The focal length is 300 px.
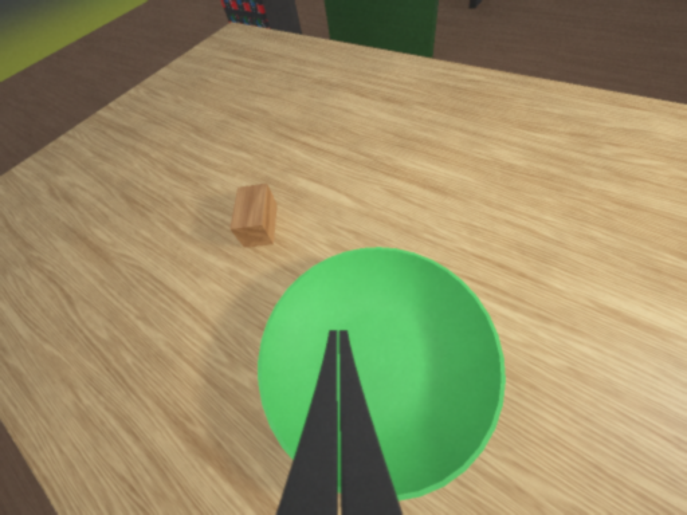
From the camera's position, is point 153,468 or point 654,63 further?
point 654,63

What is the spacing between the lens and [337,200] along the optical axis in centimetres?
37.5

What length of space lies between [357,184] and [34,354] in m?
0.404

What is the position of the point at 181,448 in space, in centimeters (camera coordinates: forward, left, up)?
(25.5, 13.7, -16.2)

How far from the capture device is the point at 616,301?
26.9 cm

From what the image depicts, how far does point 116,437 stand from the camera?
0.874 feet

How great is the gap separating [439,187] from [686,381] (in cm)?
26.8

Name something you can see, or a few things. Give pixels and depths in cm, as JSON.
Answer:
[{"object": "bowl", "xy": [400, 360], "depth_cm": 26.4}, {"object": "block", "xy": [254, 216], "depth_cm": 32.9}]

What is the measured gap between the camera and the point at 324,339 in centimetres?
28.2

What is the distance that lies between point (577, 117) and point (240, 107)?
0.499 meters

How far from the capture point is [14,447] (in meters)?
1.124

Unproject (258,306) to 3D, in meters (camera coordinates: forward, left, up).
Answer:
(0.314, 0.089, -0.051)

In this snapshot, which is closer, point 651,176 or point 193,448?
point 193,448

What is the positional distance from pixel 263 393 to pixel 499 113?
1.482ft

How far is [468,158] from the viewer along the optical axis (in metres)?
0.381

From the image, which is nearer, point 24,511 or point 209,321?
point 209,321

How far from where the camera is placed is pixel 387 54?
538 mm

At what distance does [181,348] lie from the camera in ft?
0.990
